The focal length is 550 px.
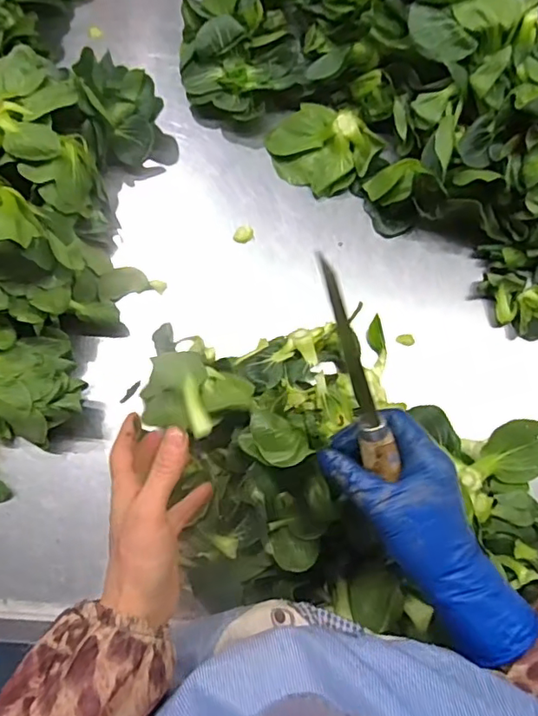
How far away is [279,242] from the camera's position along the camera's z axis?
22.50 inches

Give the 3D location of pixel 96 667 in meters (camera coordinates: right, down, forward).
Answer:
(-0.092, 0.165, 0.285)

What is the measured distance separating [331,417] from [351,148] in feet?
0.907

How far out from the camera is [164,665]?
1.032 feet

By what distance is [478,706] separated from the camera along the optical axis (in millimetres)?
265

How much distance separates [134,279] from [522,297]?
1.228 ft

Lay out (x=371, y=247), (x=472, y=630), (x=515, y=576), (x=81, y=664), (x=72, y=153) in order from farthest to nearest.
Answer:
1. (x=371, y=247)
2. (x=72, y=153)
3. (x=515, y=576)
4. (x=472, y=630)
5. (x=81, y=664)

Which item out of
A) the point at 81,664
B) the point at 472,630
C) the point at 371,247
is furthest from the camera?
the point at 371,247

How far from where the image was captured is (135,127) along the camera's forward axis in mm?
562

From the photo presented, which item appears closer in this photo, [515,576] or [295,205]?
[515,576]

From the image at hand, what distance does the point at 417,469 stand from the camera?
0.335 metres

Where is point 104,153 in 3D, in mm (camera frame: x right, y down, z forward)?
(-171, -211, 584)

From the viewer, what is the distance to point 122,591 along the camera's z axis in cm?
31.0

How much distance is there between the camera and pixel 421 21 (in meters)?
0.519

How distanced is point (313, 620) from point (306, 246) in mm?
348

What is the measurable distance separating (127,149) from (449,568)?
1.588 feet

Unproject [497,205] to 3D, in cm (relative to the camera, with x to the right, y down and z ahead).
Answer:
(22.4, -14.9, 55.3)

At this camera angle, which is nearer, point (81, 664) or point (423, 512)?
point (81, 664)

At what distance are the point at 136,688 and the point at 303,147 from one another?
507 millimetres

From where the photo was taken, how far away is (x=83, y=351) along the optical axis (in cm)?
54.6

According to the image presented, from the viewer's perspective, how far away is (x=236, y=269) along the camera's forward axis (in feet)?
1.860

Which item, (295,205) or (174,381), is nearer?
(174,381)

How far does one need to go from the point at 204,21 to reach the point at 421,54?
226 mm
